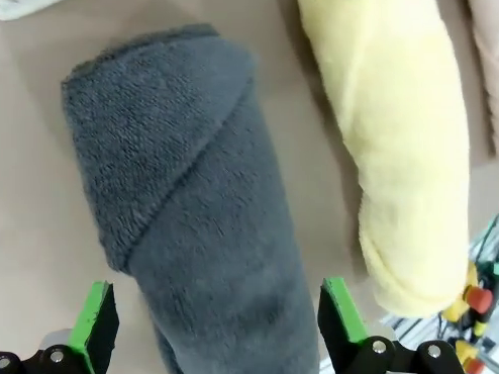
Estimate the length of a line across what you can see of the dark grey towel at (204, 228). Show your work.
Actual size ≈ 8.2 cm
Endpoints: (105, 254), (288, 207)
Size in the image = √((288 - 105)² + (254 - 207)²) = 189 px
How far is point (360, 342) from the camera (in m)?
0.094
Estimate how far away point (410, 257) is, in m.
0.201
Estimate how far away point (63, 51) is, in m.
0.170
